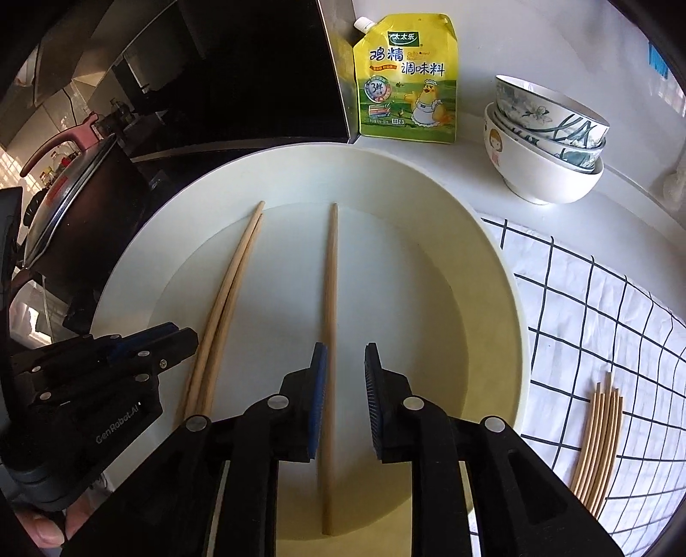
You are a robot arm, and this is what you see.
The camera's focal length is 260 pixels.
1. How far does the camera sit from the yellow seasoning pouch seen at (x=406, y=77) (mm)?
Around 238 mm
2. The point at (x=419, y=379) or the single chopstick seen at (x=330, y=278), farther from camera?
The single chopstick seen at (x=330, y=278)
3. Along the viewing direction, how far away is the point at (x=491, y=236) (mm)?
Around 113 mm
